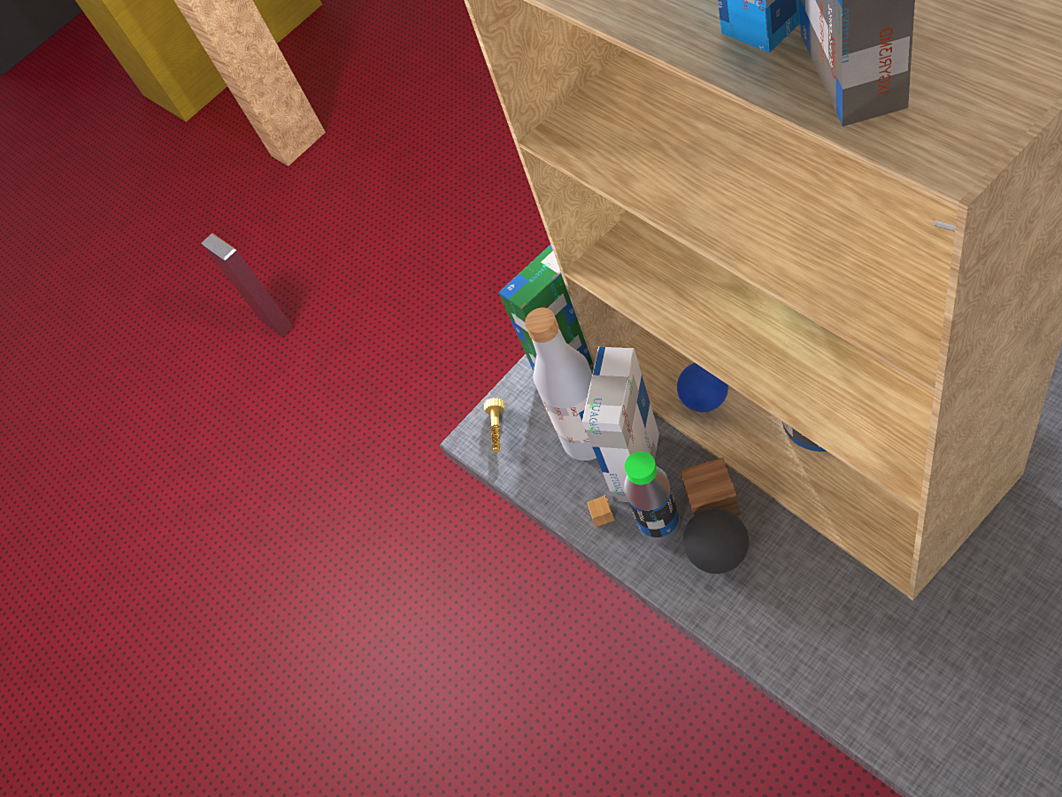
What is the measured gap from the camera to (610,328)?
121.7cm

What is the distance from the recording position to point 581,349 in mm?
1231

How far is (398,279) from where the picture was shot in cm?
257.3

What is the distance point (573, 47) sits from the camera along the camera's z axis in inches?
36.54

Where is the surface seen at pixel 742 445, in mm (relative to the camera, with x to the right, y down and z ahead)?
(232, 52, 1149)

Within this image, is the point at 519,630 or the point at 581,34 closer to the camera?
the point at 581,34

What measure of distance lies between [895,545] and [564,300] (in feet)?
1.40

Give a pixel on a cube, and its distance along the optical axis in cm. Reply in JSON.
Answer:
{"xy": [600, 511], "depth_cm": 113.1}

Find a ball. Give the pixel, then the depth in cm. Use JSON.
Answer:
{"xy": [716, 540], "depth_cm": 103.6}

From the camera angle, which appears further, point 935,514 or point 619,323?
point 619,323

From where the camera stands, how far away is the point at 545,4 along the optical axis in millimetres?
738

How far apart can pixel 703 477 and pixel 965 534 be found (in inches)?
10.18

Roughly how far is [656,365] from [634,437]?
0.613 feet

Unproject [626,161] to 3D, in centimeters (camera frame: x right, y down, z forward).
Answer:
(8.1, -20.3, 89.9)

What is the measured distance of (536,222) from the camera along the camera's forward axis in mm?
2559

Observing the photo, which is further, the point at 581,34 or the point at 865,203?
the point at 581,34

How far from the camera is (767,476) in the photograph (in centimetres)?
112.2

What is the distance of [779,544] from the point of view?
108.5 cm

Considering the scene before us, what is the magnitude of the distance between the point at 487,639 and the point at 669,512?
1027 mm
